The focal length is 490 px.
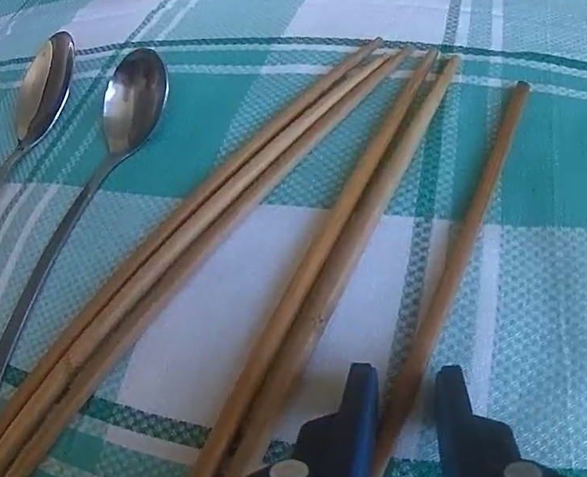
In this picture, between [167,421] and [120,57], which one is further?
[120,57]

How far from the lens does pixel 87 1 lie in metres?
0.305

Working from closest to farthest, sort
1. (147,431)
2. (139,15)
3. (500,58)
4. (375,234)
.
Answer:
(147,431) → (375,234) → (500,58) → (139,15)

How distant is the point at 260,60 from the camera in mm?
216

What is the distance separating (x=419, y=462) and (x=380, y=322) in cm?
4.1

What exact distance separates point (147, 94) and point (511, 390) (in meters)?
0.172

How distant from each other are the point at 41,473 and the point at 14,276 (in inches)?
3.05

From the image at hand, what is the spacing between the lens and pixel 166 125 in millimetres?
203

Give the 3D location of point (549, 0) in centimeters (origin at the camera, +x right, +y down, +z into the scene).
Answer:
(13.2, -13.2, 21.7)

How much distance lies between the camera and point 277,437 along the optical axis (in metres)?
0.123

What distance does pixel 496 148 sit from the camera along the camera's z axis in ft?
0.534

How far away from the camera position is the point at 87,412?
0.136m

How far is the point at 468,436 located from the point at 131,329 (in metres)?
0.104

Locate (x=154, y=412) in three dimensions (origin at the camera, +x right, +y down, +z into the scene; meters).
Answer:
(-0.042, 0.049, 0.133)

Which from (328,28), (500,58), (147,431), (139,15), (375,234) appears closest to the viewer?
(147,431)

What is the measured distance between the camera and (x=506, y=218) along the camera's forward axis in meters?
0.147

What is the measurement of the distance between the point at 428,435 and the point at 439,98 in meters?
0.126

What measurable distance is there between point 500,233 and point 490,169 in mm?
26

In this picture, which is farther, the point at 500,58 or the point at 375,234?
the point at 500,58

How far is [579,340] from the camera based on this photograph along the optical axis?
11.9 cm

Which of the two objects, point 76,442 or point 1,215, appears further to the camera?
point 1,215

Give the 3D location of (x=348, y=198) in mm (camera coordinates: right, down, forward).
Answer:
(17, -13, 156)

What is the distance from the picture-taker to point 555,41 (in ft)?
0.642
